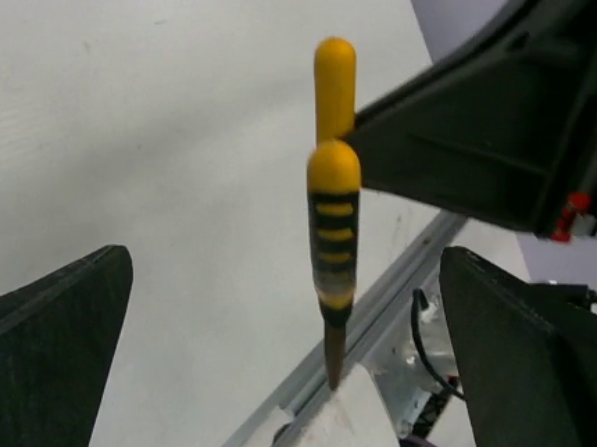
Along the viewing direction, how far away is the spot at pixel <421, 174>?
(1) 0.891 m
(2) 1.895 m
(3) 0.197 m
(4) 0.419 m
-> 3
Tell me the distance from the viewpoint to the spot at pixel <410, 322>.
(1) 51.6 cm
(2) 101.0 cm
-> 1
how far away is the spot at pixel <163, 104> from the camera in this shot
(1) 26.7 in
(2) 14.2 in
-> 2
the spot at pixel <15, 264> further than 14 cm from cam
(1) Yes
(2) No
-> 1
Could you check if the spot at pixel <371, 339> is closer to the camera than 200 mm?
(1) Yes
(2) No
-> 2
